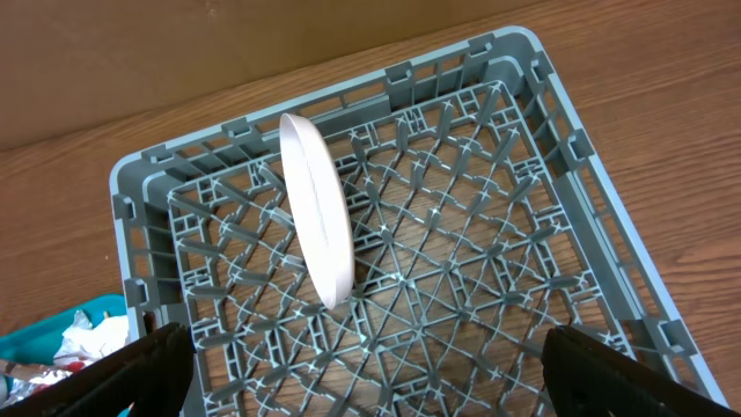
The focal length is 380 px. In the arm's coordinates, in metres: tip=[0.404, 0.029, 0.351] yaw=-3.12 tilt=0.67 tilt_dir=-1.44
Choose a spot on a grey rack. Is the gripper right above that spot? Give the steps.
Grey rack: at (503, 255)
Going straight down, the gripper lands at: (394, 309)
Offset right in the image ≈ 0.126 m
Offset up in the image ≈ 0.062 m
Image right, in the arm's axes = (cos(yaw), sin(yaw)) = (cos(-3.12), sin(-3.12)) = (-1.000, -0.022)
Image up, in the arm's axes = (-sin(yaw), cos(yaw)) = (0.022, -1.000)
Move = offset right · image right + offset up · image up = 0.126 · (-1.000, -0.022) + 0.062 · (0.022, -1.000) = (-0.125, -0.065) m
Target = tip + move = (0.404, 0.029) + (-0.125, -0.065) = (0.279, -0.036) m
Distance to move = √((-0.125)² + (-0.065)²) = 0.141 m
Lined up (within 0.02 m)? 0.141 ≥ 0.02, so no
